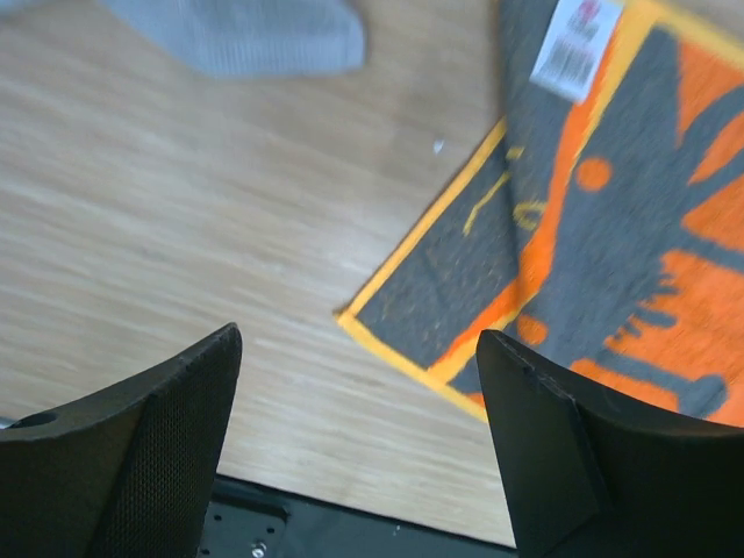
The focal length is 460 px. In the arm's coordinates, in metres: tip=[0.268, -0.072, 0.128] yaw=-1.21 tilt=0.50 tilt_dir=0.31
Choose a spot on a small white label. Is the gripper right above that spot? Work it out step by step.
Small white label: at (582, 23)
Going straight down, the gripper lands at: (359, 238)
Offset right in the image ≈ 0.105 m
Offset up in the image ≈ 0.106 m
Image right, in the arm's axes = (cos(yaw), sin(yaw)) = (cos(-1.21), sin(-1.21)) = (0.353, -0.936)
Image up, in the arm's axes = (-sin(yaw), cos(yaw)) = (0.936, 0.353)
Move = offset right × image right + offset up × image up = 0.105 × (0.353, -0.936) + 0.106 × (0.936, 0.353) = (0.136, -0.061) m
Goal = tip + move = (0.268, -0.072) + (0.136, -0.061) = (0.404, -0.133) m
Distance to move = √(0.136² + (-0.061)²) = 0.149 m
Lined up (within 0.02 m)? 0.149 ≥ 0.02, so no
